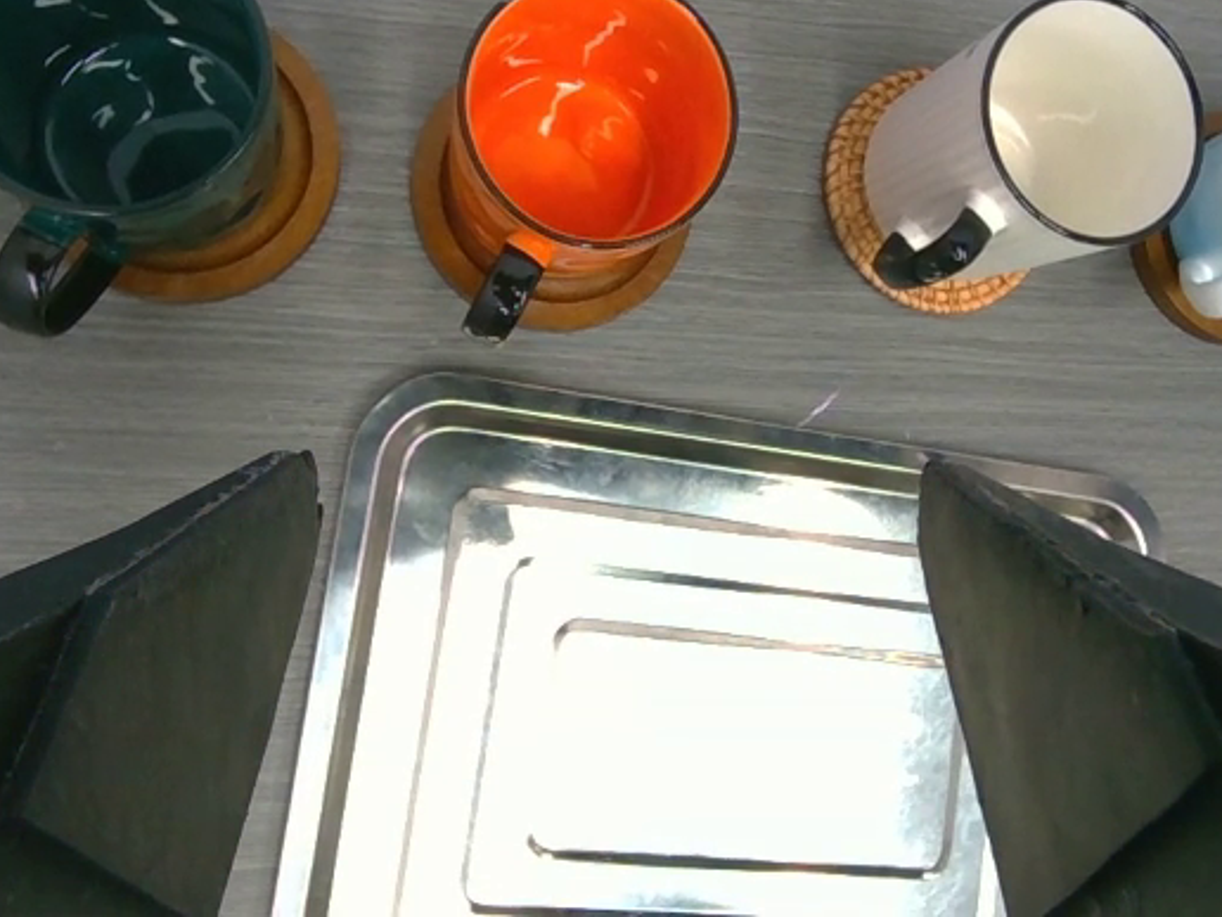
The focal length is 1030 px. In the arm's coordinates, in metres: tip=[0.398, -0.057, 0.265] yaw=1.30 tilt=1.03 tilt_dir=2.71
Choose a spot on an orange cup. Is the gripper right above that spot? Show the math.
Orange cup: at (586, 169)
Going straight down, the gripper lands at: (459, 491)
Offset right in the picture ≈ 0.046 m
Offset up in the picture ≈ 0.124 m
Picture right, in the arm's axes = (cos(yaw), sin(yaw)) = (cos(1.30), sin(1.30)) = (0.267, 0.964)
Picture up, in the arm's axes = (-sin(yaw), cos(yaw)) = (-0.964, 0.267)
Move = offset right × picture right + offset up × picture up = 0.046 × (0.267, 0.964) + 0.124 × (-0.964, 0.267) = (-0.107, 0.077) m
New position = tip + move = (0.398, -0.057) + (-0.107, 0.077) = (0.291, 0.020) m
Length of the move = √((-0.107)² + 0.077²) = 0.132 m
Lined up (within 0.02 m)? 0.132 ≥ 0.02, so no
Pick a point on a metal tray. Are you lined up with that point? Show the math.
Metal tray: at (635, 728)
Going straight down, the gripper lands at: (459, 491)
Offset right in the picture ≈ 0.070 m
Offset up in the picture ≈ -0.090 m
Picture right, in the arm's axes = (cos(yaw), sin(yaw)) = (cos(1.30), sin(1.30)) = (0.267, 0.964)
Picture up, in the arm's axes = (-sin(yaw), cos(yaw)) = (-0.964, 0.267)
Move = offset right × picture right + offset up × picture up = 0.070 × (0.267, 0.964) + (-0.090) × (-0.964, 0.267) = (0.105, 0.043) m
New position = tip + move = (0.398, -0.057) + (0.105, 0.043) = (0.503, -0.014) m
Length of the move = √(0.105² + 0.043²) = 0.113 m
Lined up (within 0.02 m)? 0.113 ≥ 0.02, so no
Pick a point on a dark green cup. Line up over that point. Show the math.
Dark green cup: at (98, 39)
Going straight down, the gripper lands at: (459, 491)
Offset right in the picture ≈ -0.123 m
Offset up in the picture ≈ 0.145 m
Picture right, in the arm's axes = (cos(yaw), sin(yaw)) = (cos(1.30), sin(1.30)) = (0.267, 0.964)
Picture up, in the arm's axes = (-sin(yaw), cos(yaw)) = (-0.964, 0.267)
Move = offset right × picture right + offset up × picture up = -0.123 × (0.267, 0.964) + 0.145 × (-0.964, 0.267) = (-0.173, -0.080) m
New position = tip + move = (0.398, -0.057) + (-0.173, -0.080) = (0.225, -0.137) m
Length of the move = √((-0.173)² + (-0.080)²) = 0.191 m
Lined up already (within 0.02 m)? 0.191 ≥ 0.02, so no
